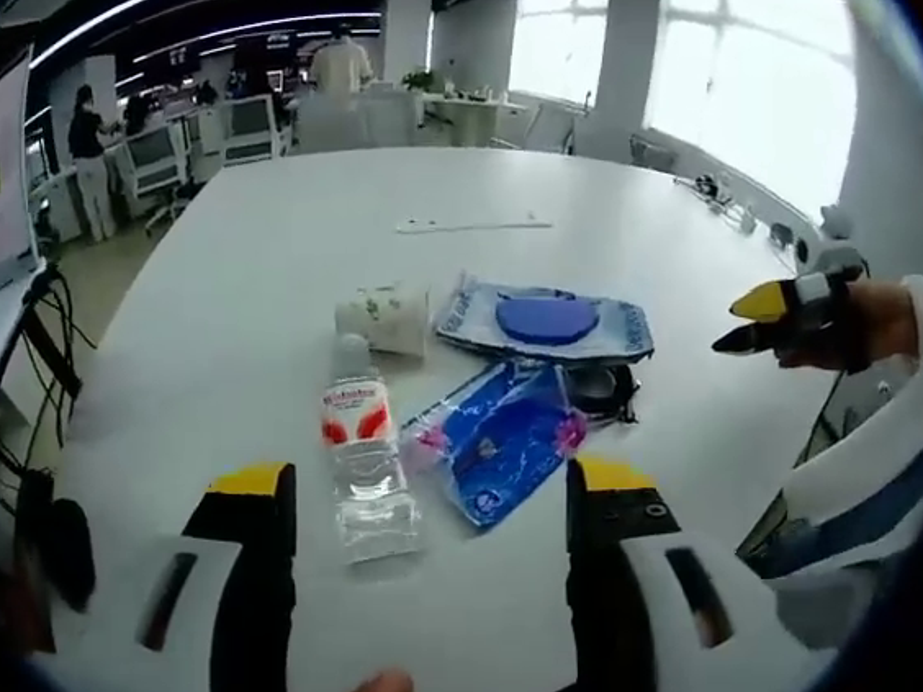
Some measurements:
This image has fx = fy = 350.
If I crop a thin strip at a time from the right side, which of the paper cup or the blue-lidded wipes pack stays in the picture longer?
the paper cup
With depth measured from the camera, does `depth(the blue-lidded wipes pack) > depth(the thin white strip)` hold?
no
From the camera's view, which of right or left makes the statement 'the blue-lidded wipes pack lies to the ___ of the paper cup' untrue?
left
